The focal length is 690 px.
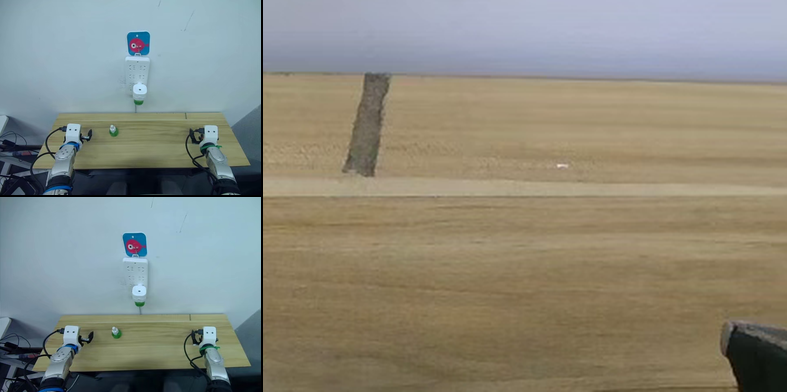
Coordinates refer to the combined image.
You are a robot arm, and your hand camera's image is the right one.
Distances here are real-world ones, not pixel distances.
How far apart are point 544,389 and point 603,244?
46 millimetres

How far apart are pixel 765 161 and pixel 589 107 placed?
0.175 feet

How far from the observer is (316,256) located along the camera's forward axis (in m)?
0.159

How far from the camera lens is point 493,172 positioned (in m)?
0.188

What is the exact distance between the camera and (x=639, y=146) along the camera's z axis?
20.6 cm

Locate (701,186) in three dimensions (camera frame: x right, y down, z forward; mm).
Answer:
(48, -2, 198)

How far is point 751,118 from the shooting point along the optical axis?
0.747 ft

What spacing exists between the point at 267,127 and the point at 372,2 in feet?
0.226

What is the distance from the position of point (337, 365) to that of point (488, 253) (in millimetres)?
48

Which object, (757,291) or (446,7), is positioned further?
(446,7)

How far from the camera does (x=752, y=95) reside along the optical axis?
0.239 meters

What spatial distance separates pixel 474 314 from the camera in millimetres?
154

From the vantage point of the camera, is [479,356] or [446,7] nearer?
[479,356]

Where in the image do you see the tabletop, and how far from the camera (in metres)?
(365, 123), 0.197 metres

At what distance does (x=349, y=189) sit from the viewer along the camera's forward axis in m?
0.177

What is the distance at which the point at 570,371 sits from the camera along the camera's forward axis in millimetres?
146

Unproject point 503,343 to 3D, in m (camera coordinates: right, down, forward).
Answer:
(-0.005, 0.033, 0.149)
